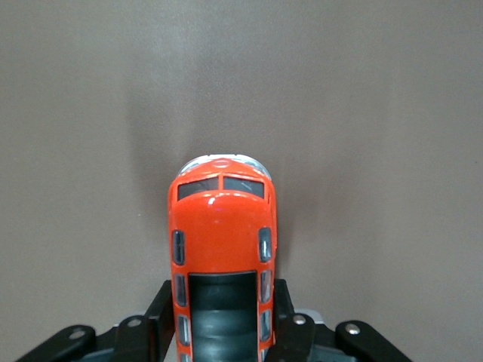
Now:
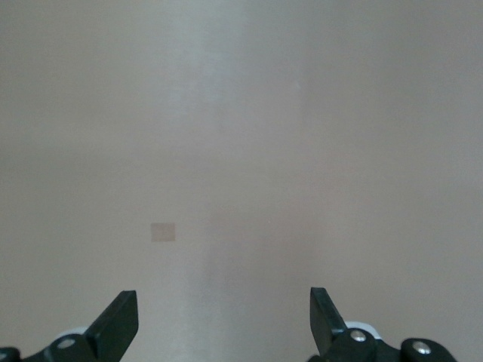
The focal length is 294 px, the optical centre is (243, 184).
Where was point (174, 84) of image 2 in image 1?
out of view
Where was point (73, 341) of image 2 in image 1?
on the gripper
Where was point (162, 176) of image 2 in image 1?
out of view
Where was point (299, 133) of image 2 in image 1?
out of view
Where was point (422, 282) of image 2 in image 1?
out of view
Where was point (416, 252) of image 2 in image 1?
out of view
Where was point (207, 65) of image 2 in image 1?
out of view
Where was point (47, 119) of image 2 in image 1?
out of view
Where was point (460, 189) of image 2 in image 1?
out of view
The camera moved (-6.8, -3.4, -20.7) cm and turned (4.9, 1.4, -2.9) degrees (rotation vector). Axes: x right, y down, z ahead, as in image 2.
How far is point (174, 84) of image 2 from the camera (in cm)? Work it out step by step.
Match in image 1: out of view, so can't triangulate
Depth by eye: about 35.6 cm
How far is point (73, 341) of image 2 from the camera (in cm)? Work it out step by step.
Match in image 1: it moves with the camera, so can't triangulate
Depth by eye: about 10.4 cm
